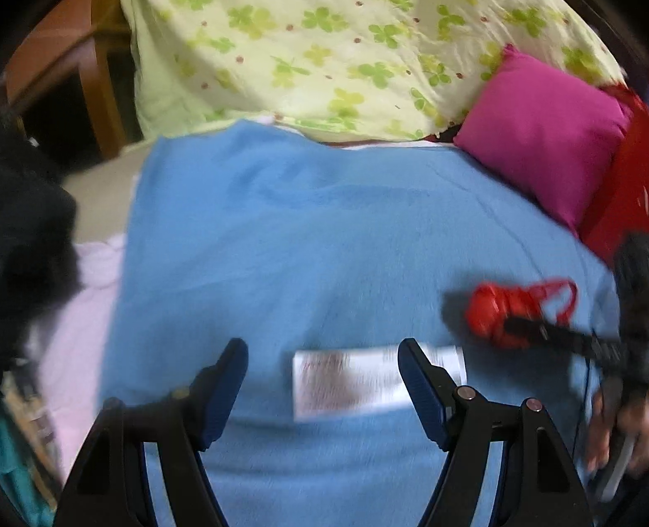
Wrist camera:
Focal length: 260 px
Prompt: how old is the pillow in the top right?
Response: Can't tell its age from a photo.

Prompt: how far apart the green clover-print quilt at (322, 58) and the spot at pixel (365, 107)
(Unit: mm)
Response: 197 mm

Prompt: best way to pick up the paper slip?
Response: Pinch it lightly by a raised edge or corner so it doesn't crease or drag the cloth underneath along with it.

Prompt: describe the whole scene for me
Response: A blue cloth is spread out with a printed white slip lying on it, and a pair of black gripper jaws reaches in from the bottom. A second black gripper, with a hand beside it, is at the right by a small shiny red item with a loop. Behind are a clover-print cloth, a magenta pillow and part of a wooden chair or similar furniture.

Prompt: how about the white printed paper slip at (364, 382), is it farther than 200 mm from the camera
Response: No

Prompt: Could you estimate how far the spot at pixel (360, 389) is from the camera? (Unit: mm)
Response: 155 mm

